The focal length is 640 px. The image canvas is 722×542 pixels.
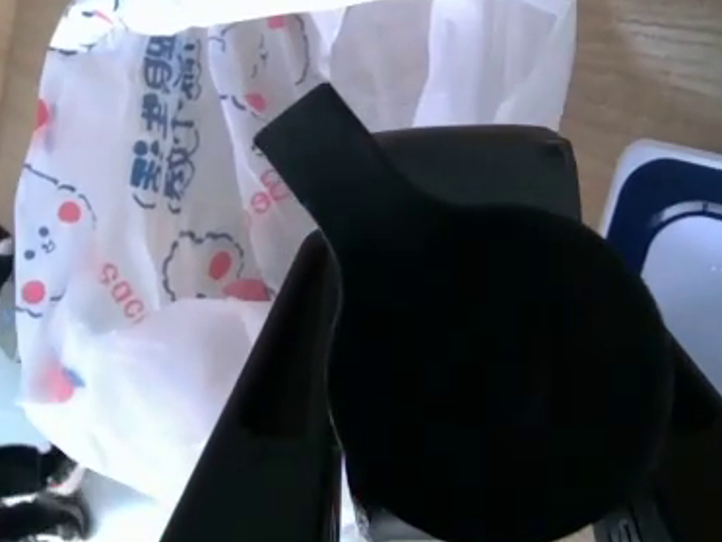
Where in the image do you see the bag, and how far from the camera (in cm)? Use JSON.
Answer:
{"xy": [167, 111], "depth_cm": 36.7}

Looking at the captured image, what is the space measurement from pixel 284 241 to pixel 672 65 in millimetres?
195

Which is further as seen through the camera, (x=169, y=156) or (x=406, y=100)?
(x=169, y=156)

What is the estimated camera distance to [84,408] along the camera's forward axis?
306mm

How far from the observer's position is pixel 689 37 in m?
0.212

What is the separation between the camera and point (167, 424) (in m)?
0.307

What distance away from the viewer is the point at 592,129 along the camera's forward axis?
23.4 cm

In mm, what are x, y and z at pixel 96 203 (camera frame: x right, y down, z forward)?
(-142, -37, 346)

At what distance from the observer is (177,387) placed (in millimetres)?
324

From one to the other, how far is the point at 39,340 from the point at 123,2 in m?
0.165

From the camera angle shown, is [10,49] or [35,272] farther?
[10,49]

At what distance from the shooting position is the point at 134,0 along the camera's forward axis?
28.0 cm

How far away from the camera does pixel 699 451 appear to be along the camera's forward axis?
3.06 inches

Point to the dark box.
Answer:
(480, 375)

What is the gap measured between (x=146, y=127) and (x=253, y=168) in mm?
85

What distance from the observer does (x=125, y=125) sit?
0.364 metres

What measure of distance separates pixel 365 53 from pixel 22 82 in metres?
0.416

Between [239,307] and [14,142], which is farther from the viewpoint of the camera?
[14,142]

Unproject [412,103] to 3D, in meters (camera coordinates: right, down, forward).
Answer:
(0.023, -0.074, 0.279)
